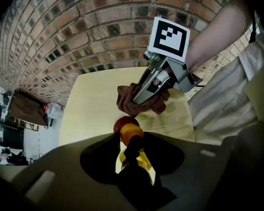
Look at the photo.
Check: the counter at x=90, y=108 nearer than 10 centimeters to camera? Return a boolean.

false

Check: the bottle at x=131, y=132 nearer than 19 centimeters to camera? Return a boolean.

true

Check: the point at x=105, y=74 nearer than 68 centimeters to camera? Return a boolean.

true

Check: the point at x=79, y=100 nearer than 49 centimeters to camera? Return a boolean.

true

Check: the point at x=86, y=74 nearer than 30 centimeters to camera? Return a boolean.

false

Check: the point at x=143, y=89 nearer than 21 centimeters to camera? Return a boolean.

true

